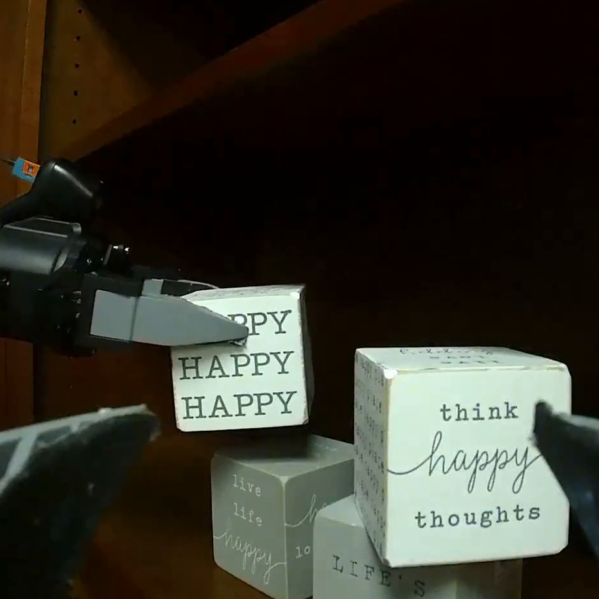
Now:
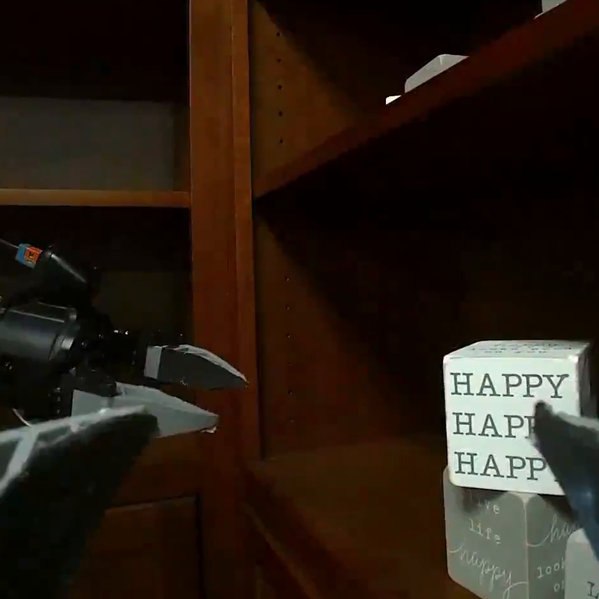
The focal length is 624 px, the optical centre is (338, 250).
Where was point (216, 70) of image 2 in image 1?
[8, 40]
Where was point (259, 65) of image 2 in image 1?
[56, 39]
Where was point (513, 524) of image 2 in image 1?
[273, 506]
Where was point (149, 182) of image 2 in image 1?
out of view
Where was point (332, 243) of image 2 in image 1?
[123, 231]
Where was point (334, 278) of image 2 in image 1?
hidden
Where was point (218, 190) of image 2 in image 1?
[0, 167]
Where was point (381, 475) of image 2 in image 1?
[162, 469]
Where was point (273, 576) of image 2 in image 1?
hidden
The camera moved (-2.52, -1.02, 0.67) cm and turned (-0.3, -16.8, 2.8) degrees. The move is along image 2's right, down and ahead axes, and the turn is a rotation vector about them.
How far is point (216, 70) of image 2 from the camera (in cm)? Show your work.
In image 1: (8, 40)
Lens distortion: too large to triangulate
Depth ≈ 70.3 cm
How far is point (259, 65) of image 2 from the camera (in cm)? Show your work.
In image 1: (56, 39)
Lens distortion: too large to triangulate
Depth ≈ 71.5 cm
